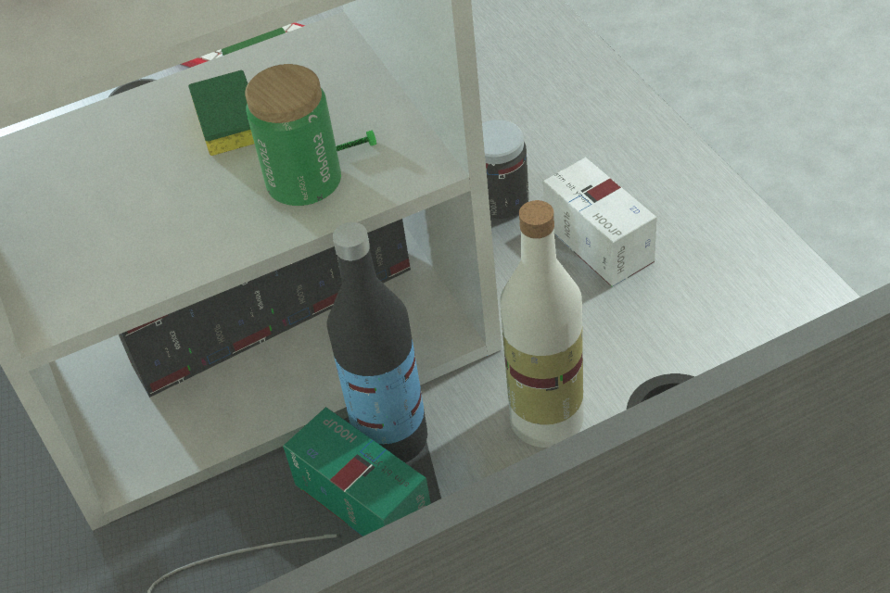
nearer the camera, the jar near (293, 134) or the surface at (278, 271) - The jar near (293, 134).
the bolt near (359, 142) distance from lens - 1.25 m.
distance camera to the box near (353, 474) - 1.25 m.
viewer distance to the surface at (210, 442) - 1.35 m.
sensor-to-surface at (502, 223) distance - 1.55 m.
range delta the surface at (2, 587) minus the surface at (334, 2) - 0.26 m.
